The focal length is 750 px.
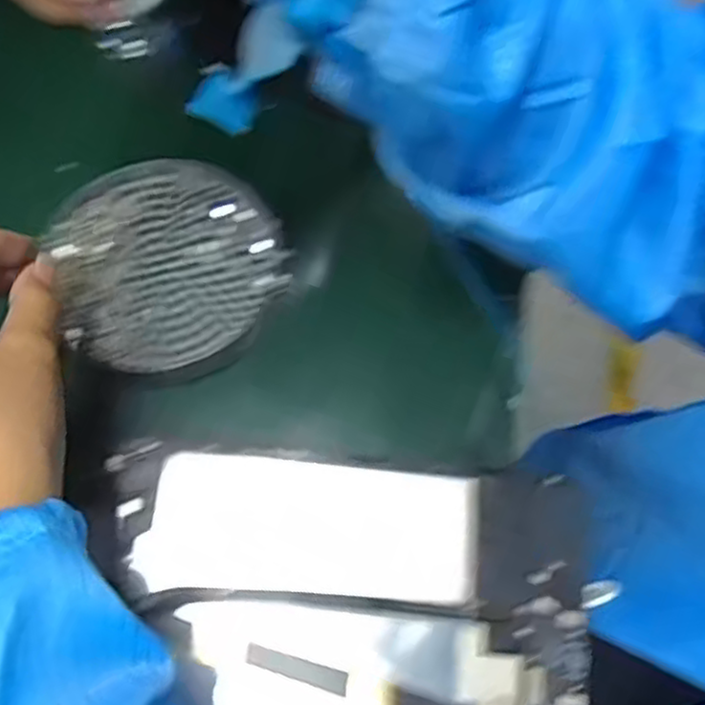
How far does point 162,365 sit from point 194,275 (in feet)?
0.168

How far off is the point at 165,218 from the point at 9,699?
10.29 inches

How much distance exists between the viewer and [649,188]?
0.291m

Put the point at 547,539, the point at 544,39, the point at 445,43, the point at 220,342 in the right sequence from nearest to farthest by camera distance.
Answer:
the point at 445,43 → the point at 544,39 → the point at 547,539 → the point at 220,342

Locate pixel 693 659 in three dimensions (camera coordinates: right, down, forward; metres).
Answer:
(0.123, 0.112, 0.274)

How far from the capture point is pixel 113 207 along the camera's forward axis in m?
0.384

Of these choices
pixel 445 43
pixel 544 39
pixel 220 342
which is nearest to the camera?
pixel 445 43

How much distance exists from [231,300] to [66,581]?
19.2cm

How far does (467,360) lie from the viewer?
0.369 meters

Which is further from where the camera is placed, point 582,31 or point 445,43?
point 582,31

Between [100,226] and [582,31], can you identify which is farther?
[100,226]

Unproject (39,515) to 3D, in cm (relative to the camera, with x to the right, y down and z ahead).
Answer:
(-9.1, 4.7, 20.8)

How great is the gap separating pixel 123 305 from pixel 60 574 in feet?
0.613

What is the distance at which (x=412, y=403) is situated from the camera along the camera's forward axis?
367 millimetres

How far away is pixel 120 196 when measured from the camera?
1.269 feet

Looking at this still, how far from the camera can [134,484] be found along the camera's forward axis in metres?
0.317

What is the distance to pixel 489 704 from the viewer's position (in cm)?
28.6

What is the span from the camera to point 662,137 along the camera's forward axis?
0.899 feet

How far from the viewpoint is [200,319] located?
362 millimetres

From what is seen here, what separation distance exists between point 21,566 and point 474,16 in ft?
0.700

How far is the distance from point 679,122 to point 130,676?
0.262 meters

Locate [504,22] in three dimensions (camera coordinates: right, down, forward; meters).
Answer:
(0.050, -0.108, 0.260)

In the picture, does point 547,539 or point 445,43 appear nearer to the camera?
point 445,43
